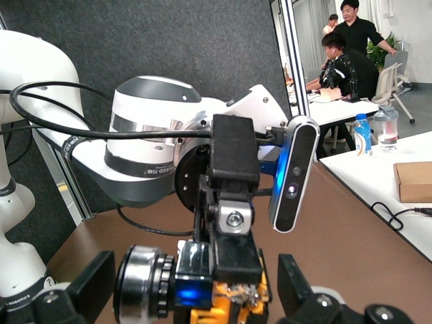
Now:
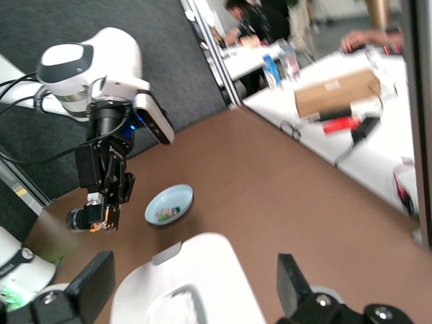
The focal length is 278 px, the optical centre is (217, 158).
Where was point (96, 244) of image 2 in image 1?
hidden
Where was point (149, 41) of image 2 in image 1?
[234, 75]
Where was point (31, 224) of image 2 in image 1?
[67, 233]
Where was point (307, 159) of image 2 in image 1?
[418, 269]
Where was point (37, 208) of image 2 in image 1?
[77, 218]
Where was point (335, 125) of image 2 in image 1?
out of view
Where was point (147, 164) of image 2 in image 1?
hidden
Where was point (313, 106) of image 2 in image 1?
[424, 193]
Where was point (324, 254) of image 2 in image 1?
out of view
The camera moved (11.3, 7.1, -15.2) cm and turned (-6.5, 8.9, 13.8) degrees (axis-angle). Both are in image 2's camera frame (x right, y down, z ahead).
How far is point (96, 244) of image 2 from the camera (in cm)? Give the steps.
Match in image 1: hidden, so can't triangulate
Depth by eye ≈ 96.7 cm
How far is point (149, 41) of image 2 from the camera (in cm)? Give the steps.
Match in image 1: (234, 75)
Lens distortion: small
Without the rotation = (234, 75) rotated by (6.5, -8.9, -13.8) degrees = (166, 42)
Parallax in x = 166 - 149 = 17 px
Pixels from centre = 166 - 217 = -51 px
Depth = (focal length · move right - pixels from centre · move ahead) / parallax = (278 · 11.3 - (-51) · (-15.2)) / 17 = (3141.4 - 775.2) / 17 = 2366.2 / 17 = 139.2 cm
